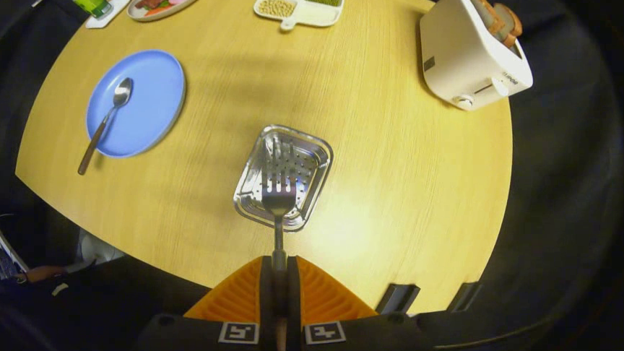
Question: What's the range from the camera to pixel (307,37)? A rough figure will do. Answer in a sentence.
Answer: The depth is 13 inches.

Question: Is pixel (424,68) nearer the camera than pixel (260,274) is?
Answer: No

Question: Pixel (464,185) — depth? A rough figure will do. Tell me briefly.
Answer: Close to 13 inches.

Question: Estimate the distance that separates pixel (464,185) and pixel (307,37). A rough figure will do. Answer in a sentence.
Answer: I get 15 inches.

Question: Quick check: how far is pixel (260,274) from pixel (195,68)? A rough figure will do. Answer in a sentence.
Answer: It comes to 14 inches.

